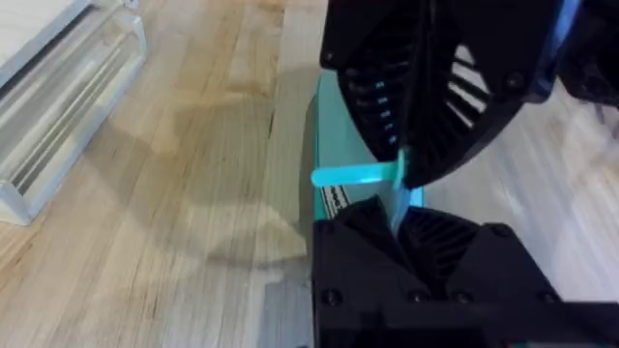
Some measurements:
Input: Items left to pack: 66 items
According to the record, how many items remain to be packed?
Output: 66 items
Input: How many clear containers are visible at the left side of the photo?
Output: There is one clear container at the left side of the photo.
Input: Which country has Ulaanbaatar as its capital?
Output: Ulaanbaatar is the capital of Mongolia.
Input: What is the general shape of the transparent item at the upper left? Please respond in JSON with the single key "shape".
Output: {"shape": "rectangular"}
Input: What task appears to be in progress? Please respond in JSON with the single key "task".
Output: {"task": "grasping or handling a teal object with a gripper"}
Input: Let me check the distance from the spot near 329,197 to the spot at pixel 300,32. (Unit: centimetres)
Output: 24.0 cm
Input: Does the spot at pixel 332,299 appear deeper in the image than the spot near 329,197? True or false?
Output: false
